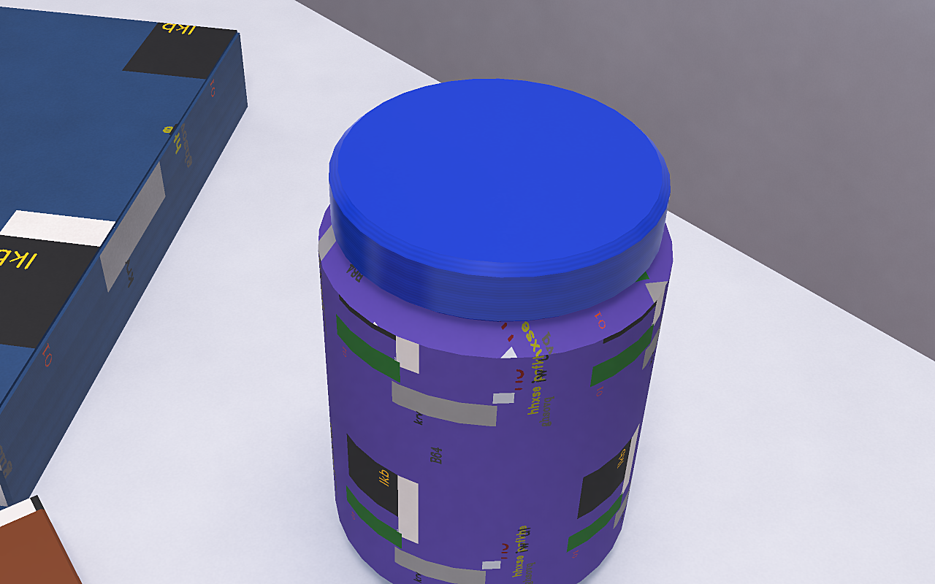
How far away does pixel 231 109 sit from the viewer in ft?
1.45

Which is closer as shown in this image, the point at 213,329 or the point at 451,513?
the point at 451,513

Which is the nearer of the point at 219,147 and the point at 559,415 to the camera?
the point at 559,415

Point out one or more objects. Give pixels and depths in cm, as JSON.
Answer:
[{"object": "jar", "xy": [490, 328], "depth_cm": 22.6}]

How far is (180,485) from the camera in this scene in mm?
315

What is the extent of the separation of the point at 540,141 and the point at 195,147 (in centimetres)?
19.6

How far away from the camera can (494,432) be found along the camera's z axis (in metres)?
0.24

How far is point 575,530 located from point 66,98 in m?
0.24

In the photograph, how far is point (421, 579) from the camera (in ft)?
0.91

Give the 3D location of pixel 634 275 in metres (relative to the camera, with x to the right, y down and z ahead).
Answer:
(0.034, -0.003, 0.231)

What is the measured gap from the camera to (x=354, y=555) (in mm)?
299

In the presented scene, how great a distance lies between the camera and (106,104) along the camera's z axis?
0.40 m

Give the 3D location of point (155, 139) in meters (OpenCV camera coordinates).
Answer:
(-0.104, -0.051, 0.383)

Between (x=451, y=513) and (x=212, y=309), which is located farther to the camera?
(x=212, y=309)

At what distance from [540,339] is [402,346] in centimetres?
2.8

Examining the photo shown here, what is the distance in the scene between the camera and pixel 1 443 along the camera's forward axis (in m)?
0.29

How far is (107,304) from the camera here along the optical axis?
34.7 centimetres

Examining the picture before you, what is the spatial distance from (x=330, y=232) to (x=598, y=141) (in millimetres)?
61
